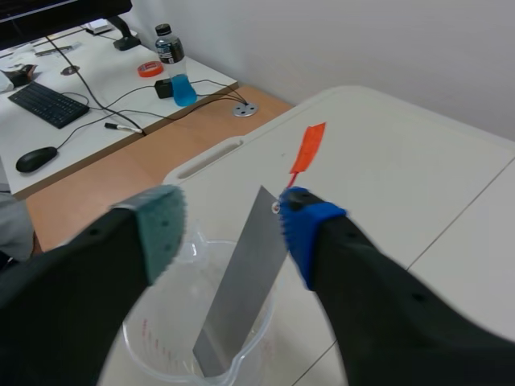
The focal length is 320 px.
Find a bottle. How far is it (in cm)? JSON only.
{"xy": [170, 51], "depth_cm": 84.1}
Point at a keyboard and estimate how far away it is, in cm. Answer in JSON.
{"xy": [49, 104], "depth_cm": 104.3}
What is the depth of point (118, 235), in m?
0.076
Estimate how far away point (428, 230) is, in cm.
31.2
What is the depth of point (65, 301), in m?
0.061
